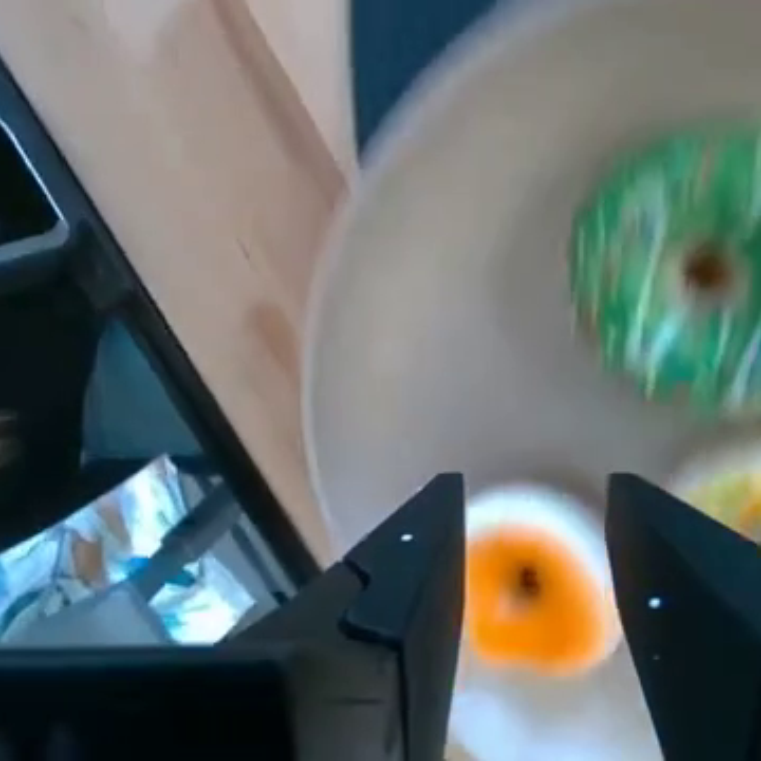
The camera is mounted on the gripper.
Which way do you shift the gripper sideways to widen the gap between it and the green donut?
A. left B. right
A
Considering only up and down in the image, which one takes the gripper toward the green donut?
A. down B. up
B
